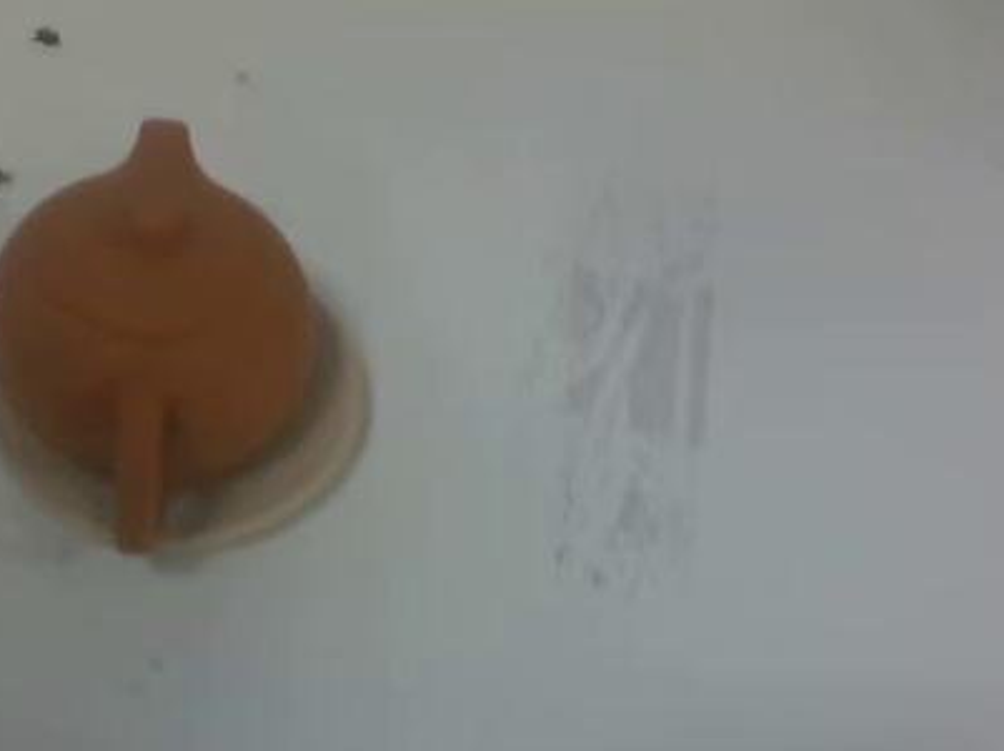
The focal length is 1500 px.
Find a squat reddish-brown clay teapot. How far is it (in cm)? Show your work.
Pixel: (151, 319)
Opposite edges: (46, 201), (255, 457)
Size in pixels = √((255 − 46)² + (457 − 201)²) = 330 px
Real size ≈ 8.7 cm
Distance from the camera = focal length × real size / size in pixels = 1500 × 8.7 / 330 = 39.5 cm
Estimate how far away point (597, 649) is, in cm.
40.3
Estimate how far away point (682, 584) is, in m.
0.416
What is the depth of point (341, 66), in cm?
54.0
